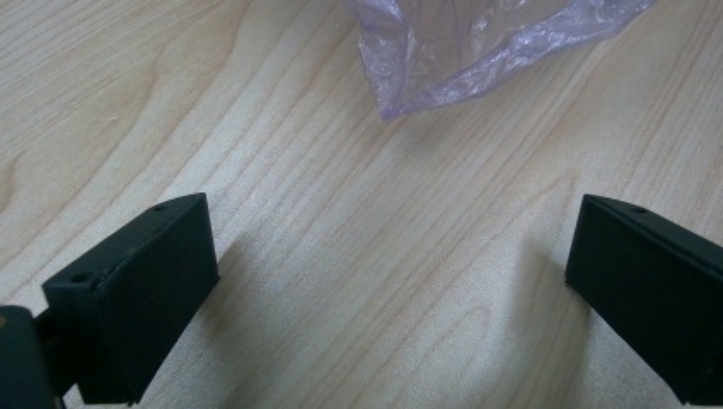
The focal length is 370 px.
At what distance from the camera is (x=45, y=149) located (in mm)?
111

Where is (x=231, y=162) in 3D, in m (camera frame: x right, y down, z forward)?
(-0.038, -0.012, 0.109)

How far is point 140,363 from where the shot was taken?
0.061 m

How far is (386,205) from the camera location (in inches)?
4.07

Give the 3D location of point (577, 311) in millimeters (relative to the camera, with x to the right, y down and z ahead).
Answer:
(55, 27, 92)

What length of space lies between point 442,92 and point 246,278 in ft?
0.247

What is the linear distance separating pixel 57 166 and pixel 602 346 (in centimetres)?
15.7

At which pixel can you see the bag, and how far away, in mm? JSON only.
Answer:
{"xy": [461, 51], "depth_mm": 114}

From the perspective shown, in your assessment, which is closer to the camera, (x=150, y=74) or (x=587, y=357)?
(x=587, y=357)

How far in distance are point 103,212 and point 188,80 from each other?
1.94 inches

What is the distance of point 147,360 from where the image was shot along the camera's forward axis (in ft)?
0.205

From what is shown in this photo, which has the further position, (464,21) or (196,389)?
(464,21)

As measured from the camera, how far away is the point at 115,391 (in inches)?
2.28

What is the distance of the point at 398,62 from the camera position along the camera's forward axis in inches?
4.39

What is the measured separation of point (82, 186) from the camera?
10.5 centimetres

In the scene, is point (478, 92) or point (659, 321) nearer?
point (659, 321)

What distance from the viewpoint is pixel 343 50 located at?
12.8cm

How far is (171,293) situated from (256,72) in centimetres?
8.2
